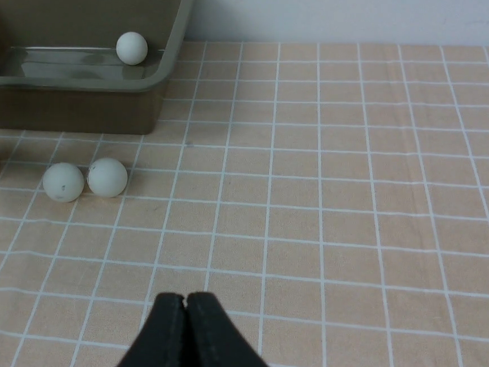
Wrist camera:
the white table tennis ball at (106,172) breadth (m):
0.04
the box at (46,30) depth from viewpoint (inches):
27
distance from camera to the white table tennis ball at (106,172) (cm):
49
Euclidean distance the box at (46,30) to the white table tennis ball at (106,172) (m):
0.30
